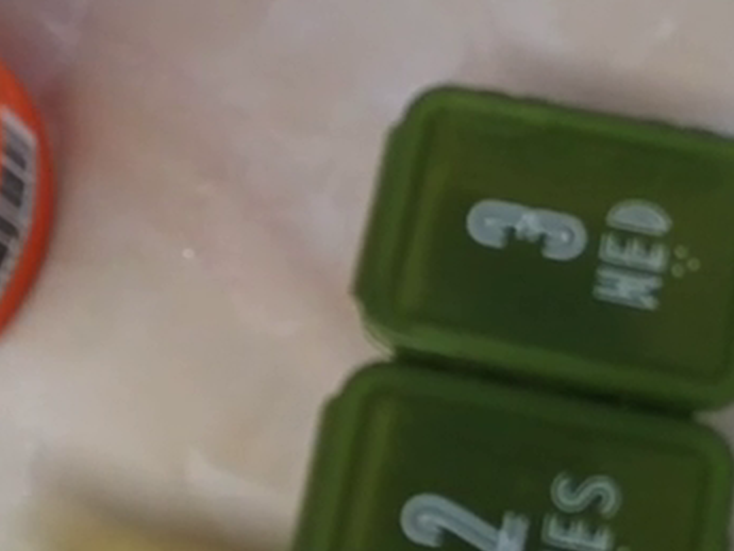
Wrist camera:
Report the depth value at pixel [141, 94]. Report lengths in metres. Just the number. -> 0.144
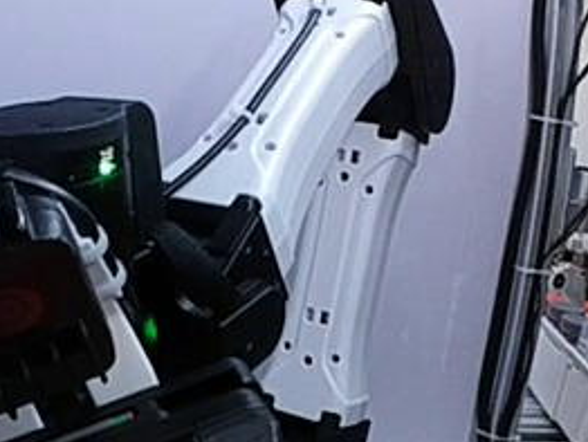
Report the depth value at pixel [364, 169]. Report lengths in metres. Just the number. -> 0.490
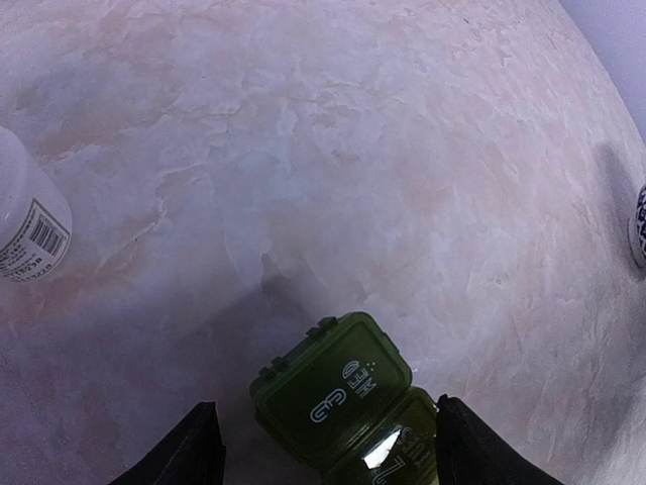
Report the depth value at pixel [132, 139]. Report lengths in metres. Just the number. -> 0.110
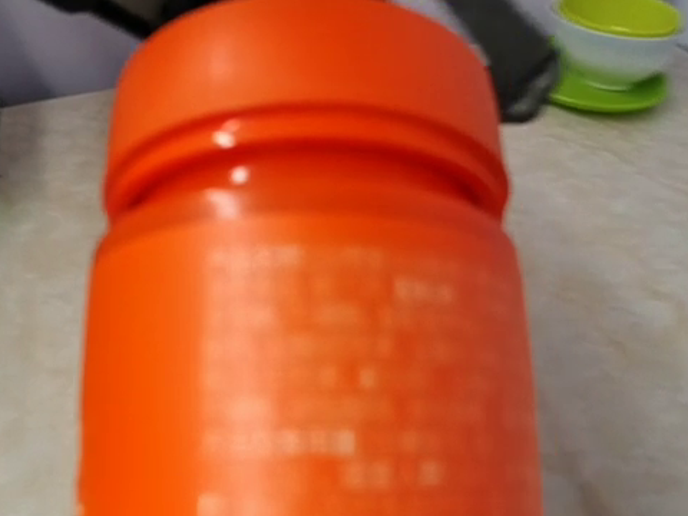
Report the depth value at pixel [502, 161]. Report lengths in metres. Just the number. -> 0.080
